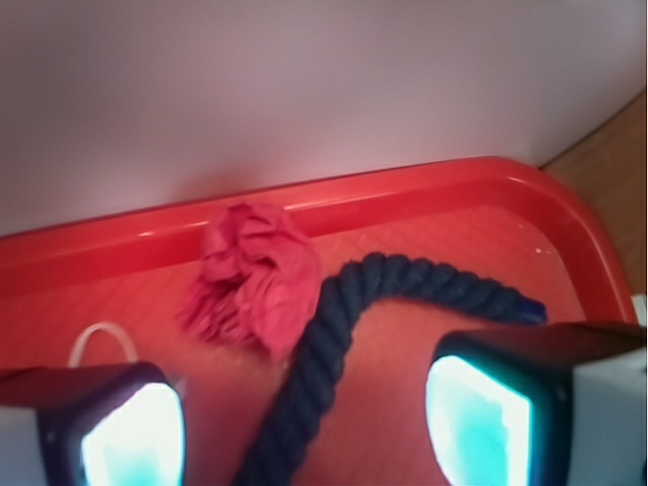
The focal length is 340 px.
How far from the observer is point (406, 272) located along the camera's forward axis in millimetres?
144

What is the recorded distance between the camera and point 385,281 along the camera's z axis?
0.143 metres

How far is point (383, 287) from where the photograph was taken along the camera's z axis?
0.142 m

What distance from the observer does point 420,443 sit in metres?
0.130

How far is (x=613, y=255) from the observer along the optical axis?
5.66 inches

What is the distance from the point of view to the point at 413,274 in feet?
0.472

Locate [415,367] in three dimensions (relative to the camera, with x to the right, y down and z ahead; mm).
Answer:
(45, 50, 139)

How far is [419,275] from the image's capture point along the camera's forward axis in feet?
0.472

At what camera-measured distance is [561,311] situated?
0.152 meters

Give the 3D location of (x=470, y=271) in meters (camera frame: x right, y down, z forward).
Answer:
(0.073, 0.011, 0.149)

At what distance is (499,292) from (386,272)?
5.2 centimetres

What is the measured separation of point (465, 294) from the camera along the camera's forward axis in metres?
0.144

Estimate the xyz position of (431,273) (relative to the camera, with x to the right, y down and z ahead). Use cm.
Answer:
(5.4, 1.1, 14.5)
